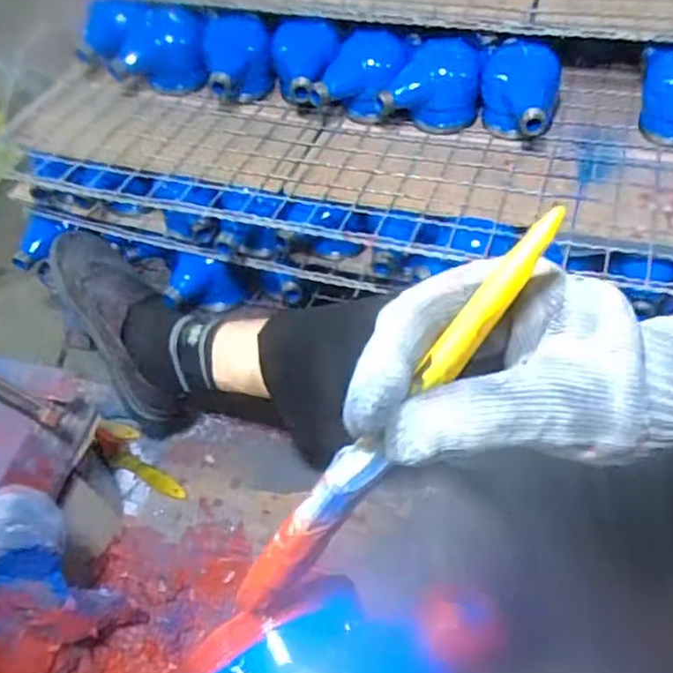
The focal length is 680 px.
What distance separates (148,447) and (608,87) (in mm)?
697

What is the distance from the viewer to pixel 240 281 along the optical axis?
0.820m

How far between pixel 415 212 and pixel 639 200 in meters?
0.214

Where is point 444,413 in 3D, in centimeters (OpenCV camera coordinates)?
(3.5, 2.4, 21.6)

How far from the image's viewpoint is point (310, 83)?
719mm

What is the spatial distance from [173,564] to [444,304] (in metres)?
0.620

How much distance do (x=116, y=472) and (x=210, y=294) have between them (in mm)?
243

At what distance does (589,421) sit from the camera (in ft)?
0.745

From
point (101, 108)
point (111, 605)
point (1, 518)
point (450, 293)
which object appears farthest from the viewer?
point (101, 108)

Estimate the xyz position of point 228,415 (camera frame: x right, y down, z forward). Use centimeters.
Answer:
(-13.7, 9.9, 87.2)

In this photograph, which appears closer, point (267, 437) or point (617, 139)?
point (617, 139)

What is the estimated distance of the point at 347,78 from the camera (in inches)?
28.59

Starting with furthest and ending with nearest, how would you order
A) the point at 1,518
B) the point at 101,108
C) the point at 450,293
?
the point at 101,108
the point at 1,518
the point at 450,293

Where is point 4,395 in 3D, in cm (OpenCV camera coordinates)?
(-28.7, 5.1, 60.0)

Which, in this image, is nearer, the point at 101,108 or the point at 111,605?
the point at 111,605

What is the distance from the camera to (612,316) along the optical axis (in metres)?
0.235

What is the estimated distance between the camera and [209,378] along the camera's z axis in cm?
72.7

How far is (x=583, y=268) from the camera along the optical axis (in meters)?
0.628

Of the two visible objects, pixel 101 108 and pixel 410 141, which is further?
pixel 101 108

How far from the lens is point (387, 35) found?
741 millimetres

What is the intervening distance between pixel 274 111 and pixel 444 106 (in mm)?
205

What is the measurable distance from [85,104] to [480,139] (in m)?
0.471

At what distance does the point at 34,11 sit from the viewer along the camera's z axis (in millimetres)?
1245
